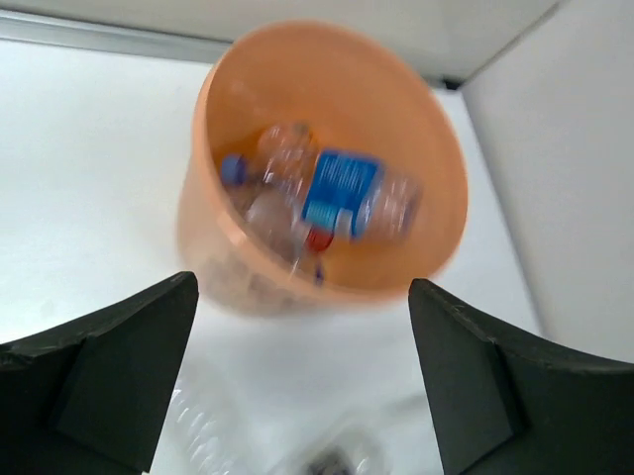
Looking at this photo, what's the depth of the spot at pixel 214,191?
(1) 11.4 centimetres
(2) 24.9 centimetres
2

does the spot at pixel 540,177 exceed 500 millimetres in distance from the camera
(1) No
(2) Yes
2

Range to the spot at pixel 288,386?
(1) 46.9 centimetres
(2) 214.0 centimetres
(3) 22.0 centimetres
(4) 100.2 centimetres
1

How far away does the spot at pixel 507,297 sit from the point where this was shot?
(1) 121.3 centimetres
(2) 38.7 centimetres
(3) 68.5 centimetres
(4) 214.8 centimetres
3

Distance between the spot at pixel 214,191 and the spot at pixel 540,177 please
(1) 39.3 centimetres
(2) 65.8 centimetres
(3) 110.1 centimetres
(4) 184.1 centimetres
2

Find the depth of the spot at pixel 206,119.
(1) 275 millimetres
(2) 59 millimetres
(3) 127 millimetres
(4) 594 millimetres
1

